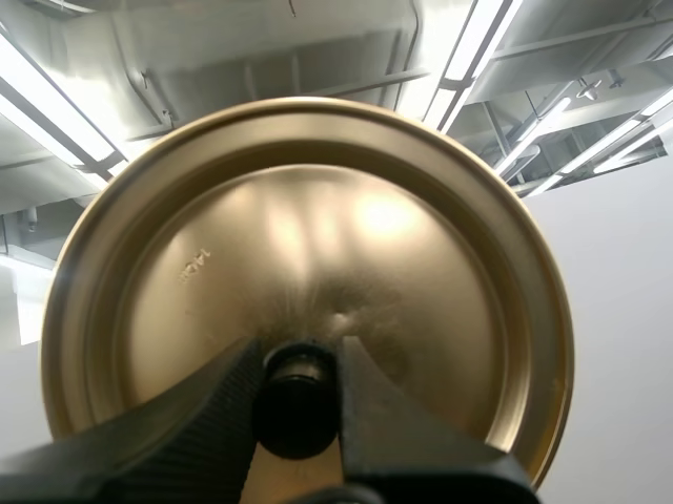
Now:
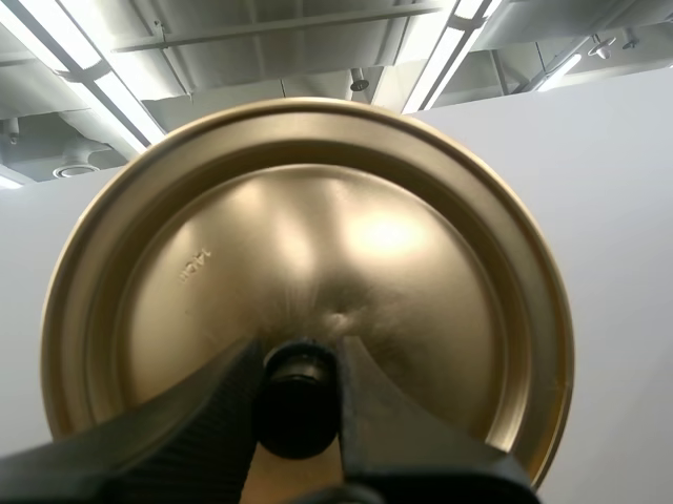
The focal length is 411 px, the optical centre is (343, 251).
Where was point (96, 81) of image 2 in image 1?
[109, 170]
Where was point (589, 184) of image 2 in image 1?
[612, 282]
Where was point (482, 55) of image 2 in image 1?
[475, 106]
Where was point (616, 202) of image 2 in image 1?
[642, 297]
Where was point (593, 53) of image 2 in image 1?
[581, 95]
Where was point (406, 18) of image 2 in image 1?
[398, 85]
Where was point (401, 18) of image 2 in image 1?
[393, 85]
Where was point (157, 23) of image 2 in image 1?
[165, 112]
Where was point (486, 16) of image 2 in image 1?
[475, 76]
